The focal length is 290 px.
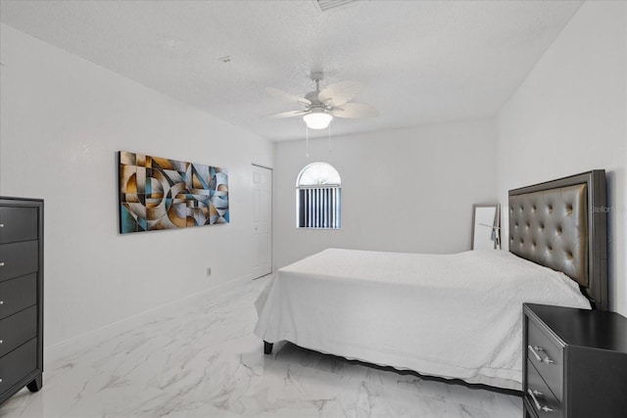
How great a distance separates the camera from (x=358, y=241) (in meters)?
4.89

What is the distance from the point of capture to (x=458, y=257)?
2.81m

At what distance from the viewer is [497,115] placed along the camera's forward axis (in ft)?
12.8

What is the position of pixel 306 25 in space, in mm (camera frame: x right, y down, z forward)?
(-51, -1268, 2016)

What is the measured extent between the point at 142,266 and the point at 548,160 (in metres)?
3.82

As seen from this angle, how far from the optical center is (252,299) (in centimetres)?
388

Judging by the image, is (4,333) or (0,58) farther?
(0,58)

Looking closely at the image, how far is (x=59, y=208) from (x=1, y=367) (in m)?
1.18

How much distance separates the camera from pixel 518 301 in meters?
1.74

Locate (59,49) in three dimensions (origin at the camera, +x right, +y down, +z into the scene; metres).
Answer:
(-2.03, -1.28, 2.33)

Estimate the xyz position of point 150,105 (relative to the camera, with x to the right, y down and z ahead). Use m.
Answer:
(-1.73, -1.10, 3.10)

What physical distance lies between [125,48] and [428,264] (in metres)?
3.08

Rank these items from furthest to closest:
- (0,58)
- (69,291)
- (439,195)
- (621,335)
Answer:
(439,195) > (69,291) > (0,58) > (621,335)

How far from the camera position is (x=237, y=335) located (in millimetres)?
2787

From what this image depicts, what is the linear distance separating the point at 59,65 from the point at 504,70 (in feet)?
12.5

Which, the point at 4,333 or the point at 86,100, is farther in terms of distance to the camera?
the point at 86,100

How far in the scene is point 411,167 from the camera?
4.54 m

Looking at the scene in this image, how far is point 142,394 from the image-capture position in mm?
1896

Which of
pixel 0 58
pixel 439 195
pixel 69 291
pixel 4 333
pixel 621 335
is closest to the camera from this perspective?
pixel 621 335

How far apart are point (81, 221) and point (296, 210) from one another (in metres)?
3.34

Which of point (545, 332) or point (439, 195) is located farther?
point (439, 195)

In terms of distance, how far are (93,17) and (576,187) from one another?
323 cm

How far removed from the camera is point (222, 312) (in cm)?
338
